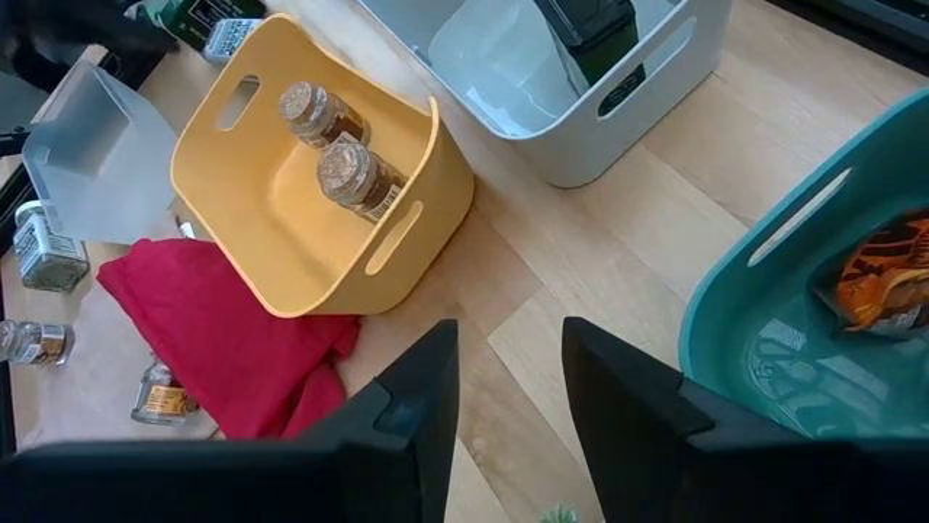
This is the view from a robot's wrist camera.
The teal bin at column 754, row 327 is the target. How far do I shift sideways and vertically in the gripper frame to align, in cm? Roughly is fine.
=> Right 12 centimetres / down 5 centimetres.
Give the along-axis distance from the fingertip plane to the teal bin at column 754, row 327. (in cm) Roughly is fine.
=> Roughly 9 centimetres.
